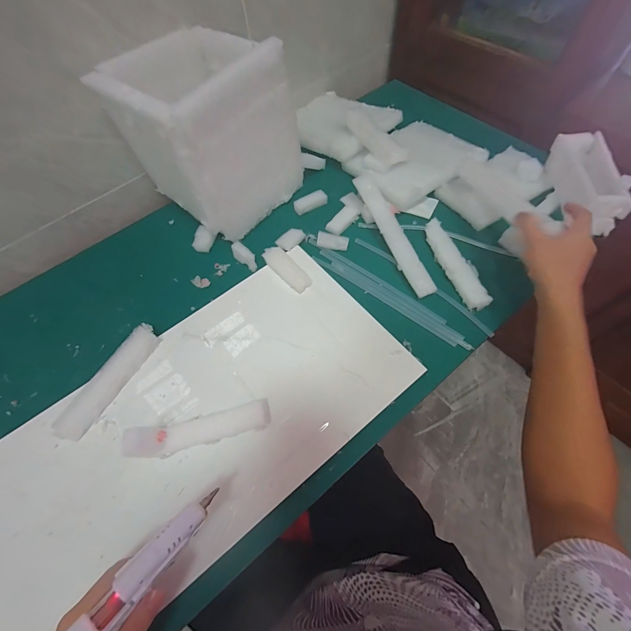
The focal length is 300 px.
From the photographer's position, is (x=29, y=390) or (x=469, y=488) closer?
(x=29, y=390)

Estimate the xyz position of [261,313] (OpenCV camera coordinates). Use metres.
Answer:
(-0.086, -0.003, 0.477)

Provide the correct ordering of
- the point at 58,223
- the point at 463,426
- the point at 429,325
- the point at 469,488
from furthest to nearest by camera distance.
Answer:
the point at 463,426, the point at 469,488, the point at 58,223, the point at 429,325

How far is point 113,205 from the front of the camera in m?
0.60

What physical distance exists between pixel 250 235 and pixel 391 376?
0.36 m

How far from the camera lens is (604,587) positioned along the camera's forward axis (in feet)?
0.69

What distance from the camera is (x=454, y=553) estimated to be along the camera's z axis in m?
0.49

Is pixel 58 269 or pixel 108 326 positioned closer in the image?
pixel 108 326

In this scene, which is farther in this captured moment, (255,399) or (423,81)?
(423,81)

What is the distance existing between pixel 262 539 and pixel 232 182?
0.49 meters

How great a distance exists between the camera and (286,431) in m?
0.39

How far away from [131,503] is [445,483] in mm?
970

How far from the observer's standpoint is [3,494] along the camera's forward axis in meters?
0.38

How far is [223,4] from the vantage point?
50.8cm

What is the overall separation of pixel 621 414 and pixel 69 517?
4.604ft

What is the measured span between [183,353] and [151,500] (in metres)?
0.19

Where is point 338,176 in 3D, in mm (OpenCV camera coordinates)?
(48, -292, 630)

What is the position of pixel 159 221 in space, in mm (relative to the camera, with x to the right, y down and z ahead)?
(-308, -185, 594)

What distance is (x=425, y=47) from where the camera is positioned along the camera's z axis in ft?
2.27

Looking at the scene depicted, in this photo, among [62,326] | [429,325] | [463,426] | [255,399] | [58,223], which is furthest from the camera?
[463,426]

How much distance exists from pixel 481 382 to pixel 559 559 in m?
1.03

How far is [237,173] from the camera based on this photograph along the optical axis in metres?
0.47

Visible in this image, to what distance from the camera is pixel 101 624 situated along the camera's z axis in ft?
0.79
